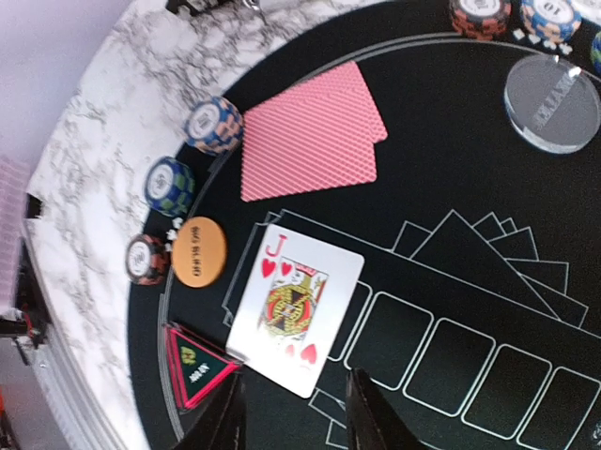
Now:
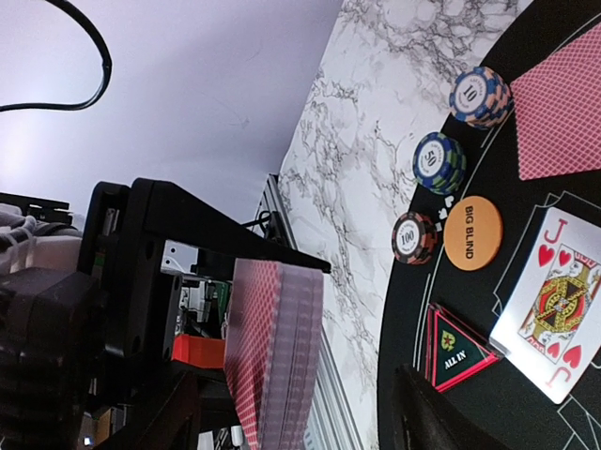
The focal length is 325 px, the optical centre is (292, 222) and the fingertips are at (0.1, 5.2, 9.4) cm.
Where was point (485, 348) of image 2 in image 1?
[224, 358]
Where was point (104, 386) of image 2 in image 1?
out of view
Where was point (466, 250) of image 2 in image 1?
[193, 268]
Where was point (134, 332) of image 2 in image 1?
out of view
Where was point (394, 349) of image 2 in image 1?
[142, 370]
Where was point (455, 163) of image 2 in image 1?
[183, 186]
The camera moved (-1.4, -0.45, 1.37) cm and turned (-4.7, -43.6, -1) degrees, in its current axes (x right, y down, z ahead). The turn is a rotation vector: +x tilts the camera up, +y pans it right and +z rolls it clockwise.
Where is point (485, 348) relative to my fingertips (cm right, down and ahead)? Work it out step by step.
Same point in image 1: (224, 358)
Lens distortion: too large to triangulate
Depth ≈ 15.8 cm
Right of the camera ≈ 11.4 cm
Down from the camera ≈ 7.4 cm
From the fingertips = (right, down, depth) − fingertips = (11.4, 7.4, 15.8) − (0.1, 5.2, 9.4) = (11.3, 2.2, 6.4) cm
If I closed now, would that point be between the fingertips? no
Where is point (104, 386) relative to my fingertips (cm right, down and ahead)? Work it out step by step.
Same point in image 1: out of view, so can't triangulate
Depth ≈ 11.0 cm
Right of the camera ≈ -8.0 cm
Down from the camera ≈ 7.0 cm
From the fingertips = (right, down, depth) − fingertips = (-8.0, 7.0, 11.0) − (0.1, 5.2, 9.4) = (-8.1, 1.8, 1.6) cm
If I closed now, would that point be between the fingertips? no
